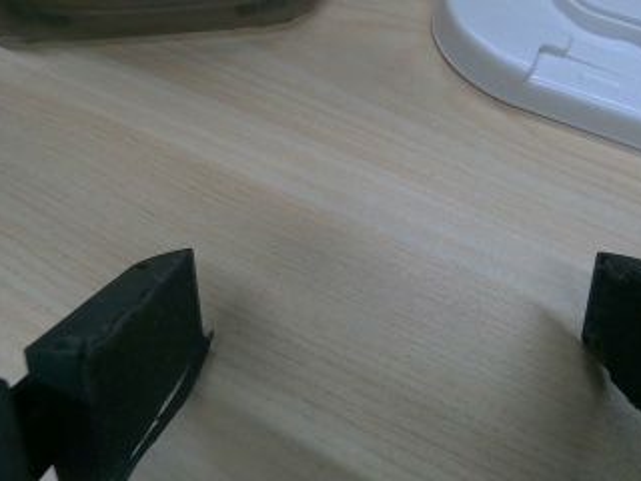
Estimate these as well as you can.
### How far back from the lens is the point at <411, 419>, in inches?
The point at <411, 419> lies at roughly 3.6 in from the camera.

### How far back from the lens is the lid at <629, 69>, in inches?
The lid at <629, 69> lies at roughly 4.9 in from the camera.

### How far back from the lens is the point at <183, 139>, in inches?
The point at <183, 139> lies at roughly 5.2 in from the camera.

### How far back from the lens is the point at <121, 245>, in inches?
The point at <121, 245> lies at roughly 4.5 in from the camera.

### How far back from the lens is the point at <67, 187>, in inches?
The point at <67, 187> lies at roughly 4.9 in from the camera.

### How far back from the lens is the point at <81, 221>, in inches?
The point at <81, 221> lies at roughly 4.7 in from the camera.

